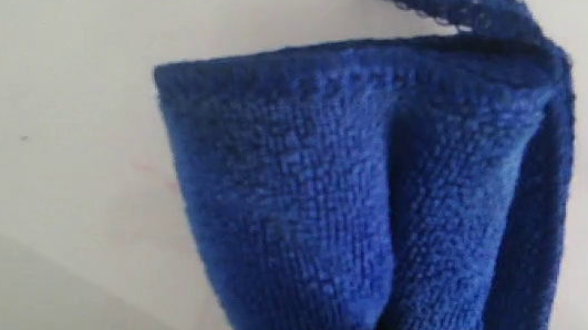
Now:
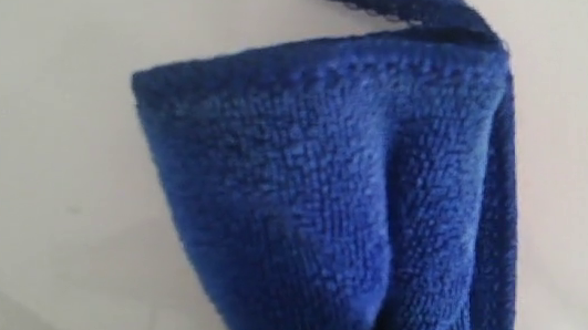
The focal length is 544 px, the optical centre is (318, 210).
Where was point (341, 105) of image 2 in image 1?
moved
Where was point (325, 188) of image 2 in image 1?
moved
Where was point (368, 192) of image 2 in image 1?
moved
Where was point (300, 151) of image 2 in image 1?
moved
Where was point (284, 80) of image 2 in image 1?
moved
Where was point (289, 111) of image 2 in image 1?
moved
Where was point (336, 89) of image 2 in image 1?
moved
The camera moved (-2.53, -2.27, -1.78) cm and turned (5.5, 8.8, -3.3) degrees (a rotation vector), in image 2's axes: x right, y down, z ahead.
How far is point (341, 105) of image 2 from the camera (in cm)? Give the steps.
Match in image 1: it moved, so can't triangulate
Depth by eye ≈ 8.4 cm
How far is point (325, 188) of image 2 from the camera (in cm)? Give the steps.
Match in image 1: it moved, so can't triangulate
Depth by eye ≈ 8.6 cm
